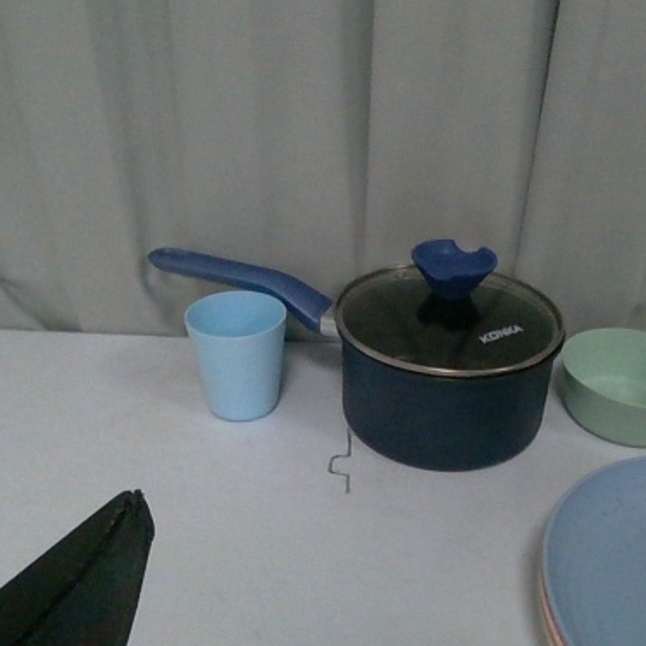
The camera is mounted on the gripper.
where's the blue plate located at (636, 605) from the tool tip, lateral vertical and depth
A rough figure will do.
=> Right by 0.15 m, down by 0.25 m, forward by 0.19 m.
